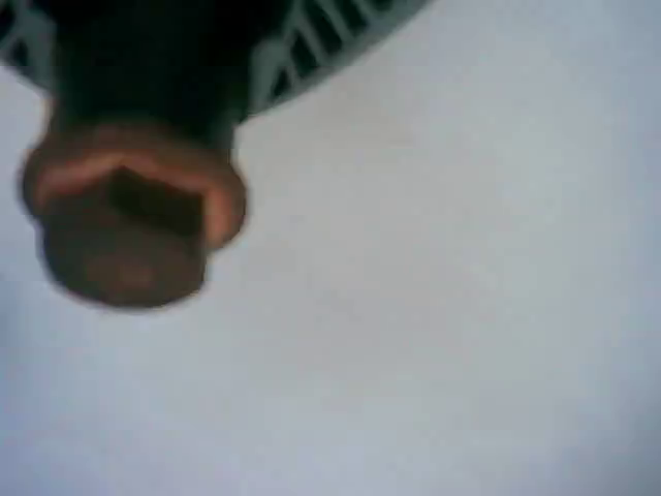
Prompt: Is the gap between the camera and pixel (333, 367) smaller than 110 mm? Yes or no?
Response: no

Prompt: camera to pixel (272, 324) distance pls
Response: ~213 mm

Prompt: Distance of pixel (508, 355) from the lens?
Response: ~219 mm

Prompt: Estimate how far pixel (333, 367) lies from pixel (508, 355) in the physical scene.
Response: ~82 mm

